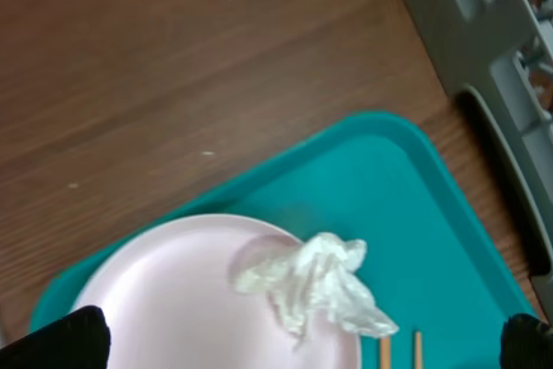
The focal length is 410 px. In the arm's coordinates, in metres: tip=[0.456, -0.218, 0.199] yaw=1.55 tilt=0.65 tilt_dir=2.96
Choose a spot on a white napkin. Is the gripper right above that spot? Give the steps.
White napkin: pixel (303, 273)
Where the gripper would land: (272, 284)
Gap right in the image ≈ 0.019 m
Gap up in the image ≈ 0.007 m
Image right, in the arm's axes = (cos(yaw), sin(yaw)) = (cos(1.55), sin(1.55)) = (0.021, 1.000)
Image up, in the arm's axes = (-sin(yaw), cos(yaw)) = (-1.000, 0.021)
Move = gap right × image right + gap up × image up = 0.019 × (0.021, 1.000) + 0.007 × (-1.000, 0.021) = (-0.007, 0.019) m
Target = tip + move = (0.456, -0.218) + (-0.007, 0.019) = (0.449, -0.199) m
Distance to move = √((-0.007)² + 0.019²) = 0.02025 m
Lined up (within 0.02 m)? 0.02025 ≥ 0.02, so no
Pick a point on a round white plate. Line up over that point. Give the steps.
Round white plate: pixel (206, 355)
Where the gripper would land: (272, 284)
Gap right in the image ≈ -0.042 m
Gap up in the image ≈ -0.048 m
Image right, in the arm's axes = (cos(yaw), sin(yaw)) = (cos(1.55), sin(1.55)) = (0.021, 1.000)
Image up, in the arm's axes = (-sin(yaw), cos(yaw)) = (-1.000, 0.021)
Move = gap right × image right + gap up × image up = -0.042 × (0.021, 1.000) + (-0.048) × (-1.000, 0.021) = (0.047, -0.043) m
Target = tip + move = (0.456, -0.218) + (0.047, -0.043) = (0.503, -0.261) m
Distance to move = √(0.047² + (-0.043)²) = 0.064 m
Lined up before the move (within 0.02 m)? 0.064 ≥ 0.02, so no
